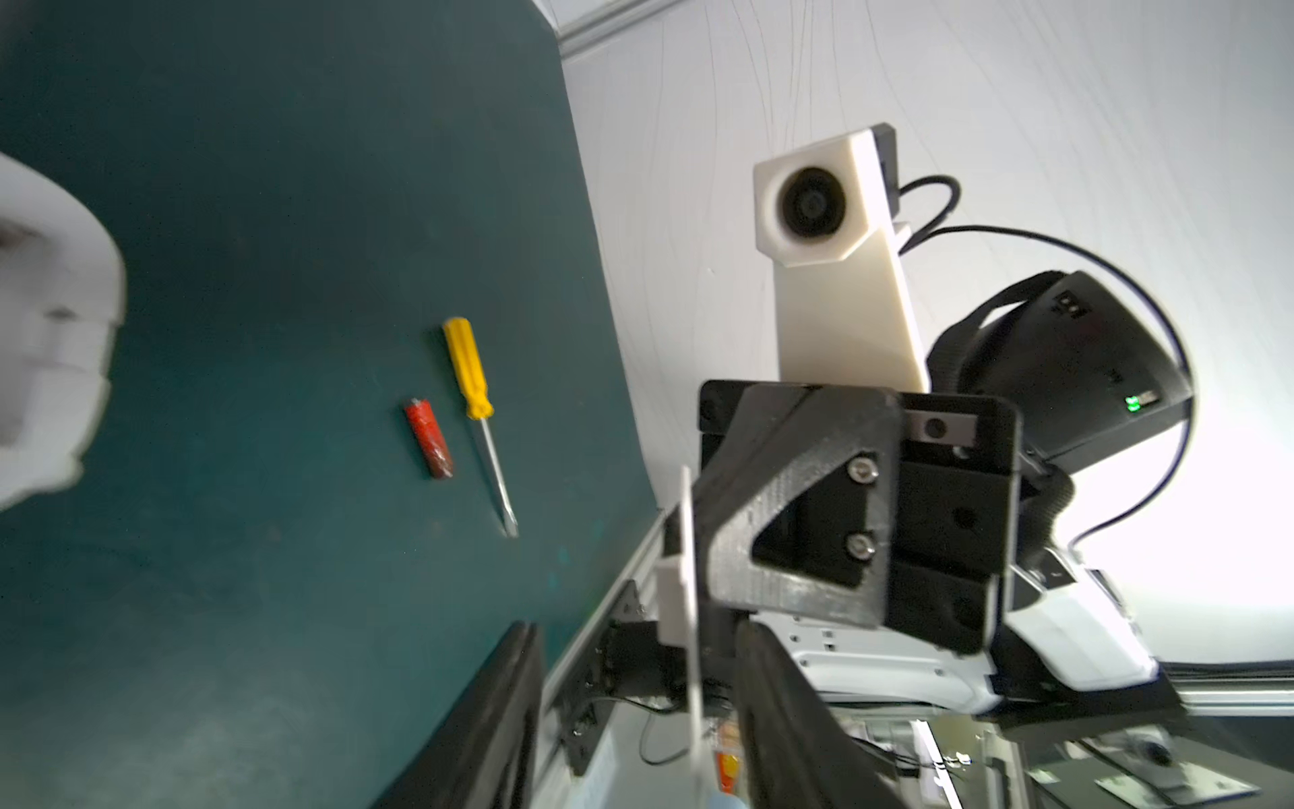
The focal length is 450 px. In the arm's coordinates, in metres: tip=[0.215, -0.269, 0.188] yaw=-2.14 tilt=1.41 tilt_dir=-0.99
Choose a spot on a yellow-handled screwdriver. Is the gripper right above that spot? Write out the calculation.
Yellow-handled screwdriver: pixel (460, 338)
Where the gripper would land: (130, 689)
Gap right in the picture ≈ 0.069 m
Gap up in the picture ≈ 0.203 m
Picture right, in the arm's axes = (cos(yaw), sin(yaw)) = (cos(-2.14), sin(-2.14)) = (-0.539, -0.842)
Picture up, in the arm's axes = (-sin(yaw), cos(yaw)) = (0.842, -0.539)
Move = gap right × picture right + gap up × picture up = 0.069 × (-0.539, -0.842) + 0.203 × (0.842, -0.539) = (0.134, -0.168) m
Goal = tip + move = (0.215, -0.269) + (0.134, -0.168) = (0.349, -0.437) m
Length of the move = √(0.134² + (-0.168)²) = 0.215 m
Lined up (within 0.02 m)? 0.215 ≥ 0.02, so no
